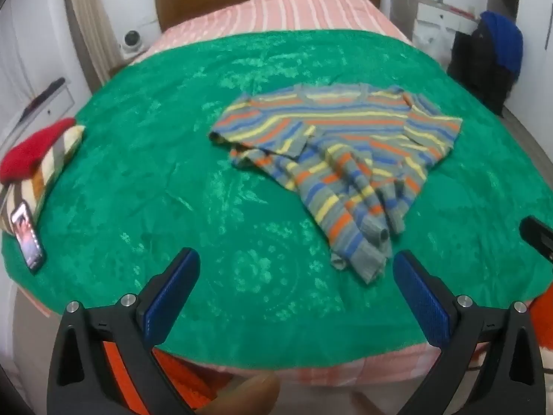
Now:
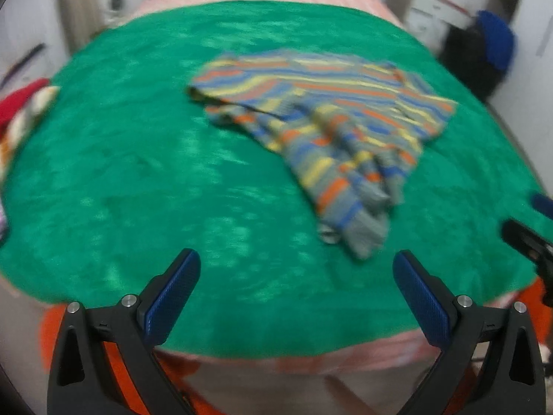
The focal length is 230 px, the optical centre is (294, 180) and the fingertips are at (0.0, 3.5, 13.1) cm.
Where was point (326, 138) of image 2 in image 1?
[335, 174]
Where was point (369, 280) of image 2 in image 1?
[375, 301]
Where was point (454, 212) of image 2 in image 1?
[460, 232]
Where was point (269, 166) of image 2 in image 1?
[287, 203]
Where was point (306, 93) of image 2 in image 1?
[317, 131]
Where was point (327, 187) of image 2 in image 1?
[334, 222]
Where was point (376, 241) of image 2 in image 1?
[380, 267]
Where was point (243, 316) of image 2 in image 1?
[266, 333]
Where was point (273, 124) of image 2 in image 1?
[288, 166]
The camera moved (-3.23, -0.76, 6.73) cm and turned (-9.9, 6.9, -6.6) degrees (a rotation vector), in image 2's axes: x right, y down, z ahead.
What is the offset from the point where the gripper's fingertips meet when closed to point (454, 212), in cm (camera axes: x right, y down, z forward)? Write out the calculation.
In image 1: (460, 232)
Lens distortion: too large to triangulate
Estimated depth ≈ 24.6 cm
Right of the camera ≈ 21.0 cm
Down from the camera ≈ 4.1 cm
Offset = (right, down, depth) − fingertips = (21.0, 4.1, 24.6) − (0.0, 3.5, 13.1) = (21.0, 0.6, 11.5) cm
Is that point where the fingertips would close? no
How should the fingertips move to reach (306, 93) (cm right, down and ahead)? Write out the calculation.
In image 1: (317, 131)
Lens distortion: small
Without the rotation = (317, 131) rotated by (9.9, -6.9, 6.6) degrees = (298, 89)
Disparity in x = 298 − 306 = -8 px, too small to triangulate
Estimated depth ≈ 33.3 cm
Right of the camera ≈ 1.8 cm
Down from the camera ≈ -13.3 cm
Offset = (right, down, depth) − fingertips = (1.8, -13.3, 33.3) − (0.0, 3.5, 13.1) = (1.8, -16.8, 20.2) cm
Is that point where the fingertips would close? no
